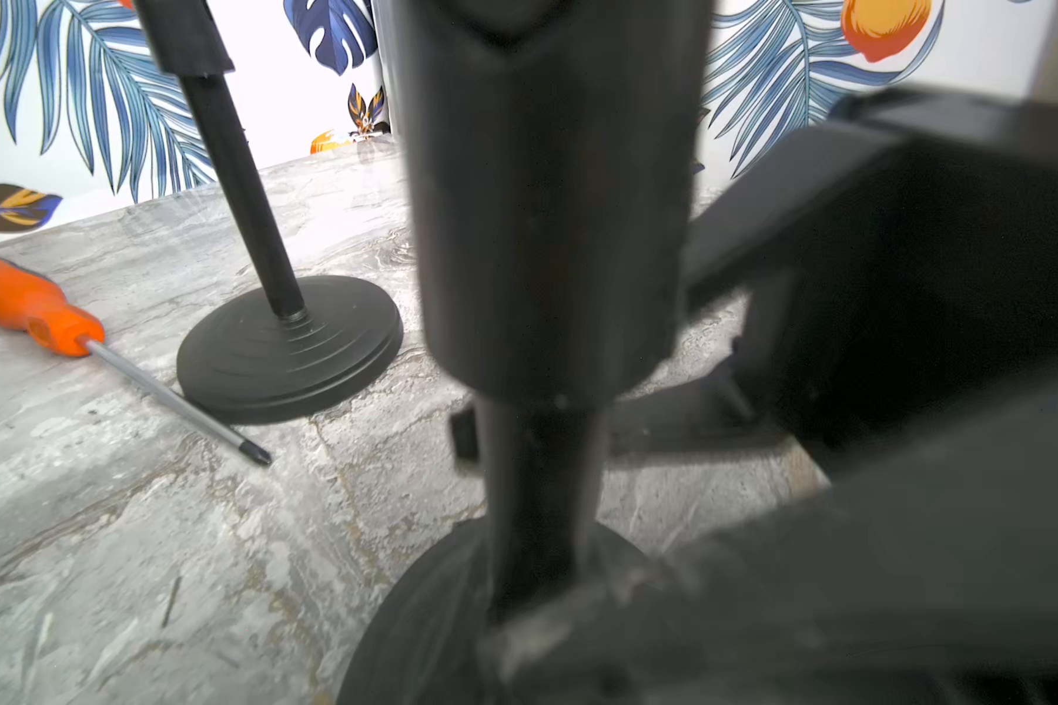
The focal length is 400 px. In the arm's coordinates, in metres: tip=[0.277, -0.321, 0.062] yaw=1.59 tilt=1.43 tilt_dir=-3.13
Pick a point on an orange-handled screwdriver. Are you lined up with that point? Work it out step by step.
Orange-handled screwdriver: at (73, 324)
Spot straight below the gripper: (536, 649)
Offset right in the picture: about -0.254 m
Offset up in the picture: about 0.129 m
Picture right, in the arm's axes = (cos(yaw), sin(yaw)) = (cos(1.59), sin(1.59)) = (-0.019, 1.000)
Picture up, in the arm's axes = (-sin(yaw), cos(yaw)) = (-1.000, -0.019)
Move = offset right * picture right + offset up * picture up = -0.254 * (-0.019, 1.000) + 0.129 * (-1.000, -0.019) = (-0.124, -0.256) m
New position = tip + move = (0.277, -0.321) + (-0.124, -0.256) = (0.153, -0.577) m
Distance to move = sqrt((-0.124)^2 + (-0.256)^2) = 0.284 m
Lined up (within 0.02 m)? 0.284 >= 0.02, so no
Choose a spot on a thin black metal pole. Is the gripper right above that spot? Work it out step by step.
Thin black metal pole: at (206, 91)
Spot straight below the gripper: (536, 649)
Offset right in the picture: about -0.134 m
Offset up in the picture: about 0.128 m
Picture right, in the arm's axes = (cos(yaw), sin(yaw)) = (cos(1.59), sin(1.59)) = (-0.019, 1.000)
Picture up, in the arm's axes = (-sin(yaw), cos(yaw)) = (-1.000, -0.019)
Move = offset right * picture right + offset up * picture up = -0.134 * (-0.019, 1.000) + 0.128 * (-1.000, -0.019) = (-0.125, -0.136) m
New position = tip + move = (0.277, -0.321) + (-0.125, -0.136) = (0.152, -0.457) m
Distance to move = sqrt((-0.125)^2 + (-0.136)^2) = 0.185 m
Lined up (within 0.02 m)? 0.185 >= 0.02, so no
